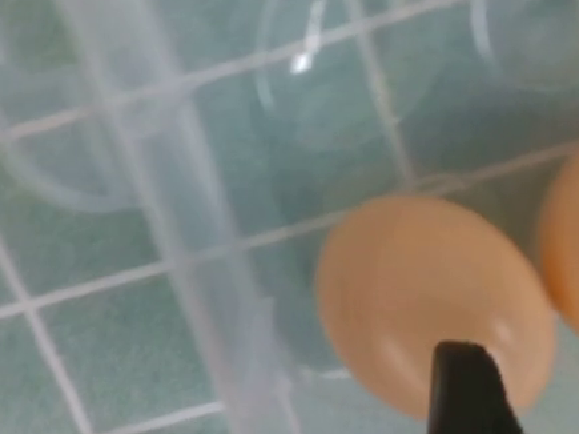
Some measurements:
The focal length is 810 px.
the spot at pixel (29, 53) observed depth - 19.0 cm.
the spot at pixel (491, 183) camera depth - 18.7 cm.
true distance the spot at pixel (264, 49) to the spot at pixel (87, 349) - 8.8 cm.
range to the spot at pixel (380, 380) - 16.0 cm.
